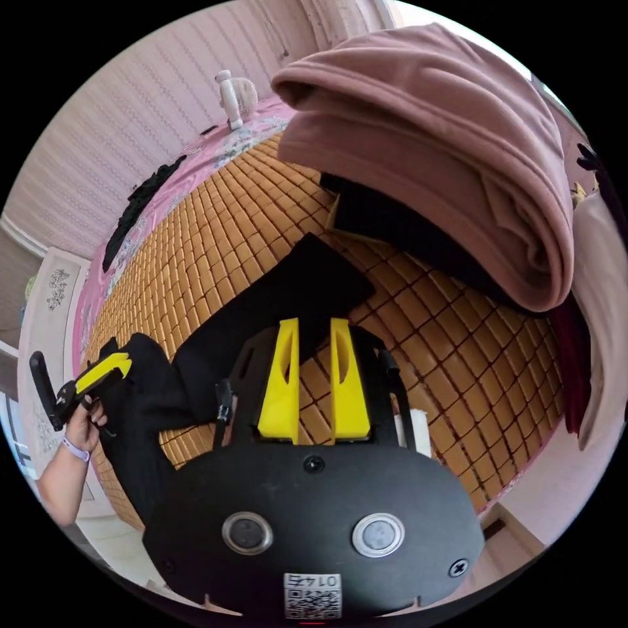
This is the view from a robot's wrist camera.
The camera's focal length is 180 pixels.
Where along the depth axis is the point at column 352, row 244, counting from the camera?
221 millimeters
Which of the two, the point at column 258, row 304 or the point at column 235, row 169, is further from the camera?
The point at column 235, row 169
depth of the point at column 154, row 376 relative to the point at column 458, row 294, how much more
74 millimeters
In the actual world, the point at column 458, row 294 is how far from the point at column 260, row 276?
256 millimeters
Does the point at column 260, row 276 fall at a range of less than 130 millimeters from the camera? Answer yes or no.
No
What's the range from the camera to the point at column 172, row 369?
250 millimeters
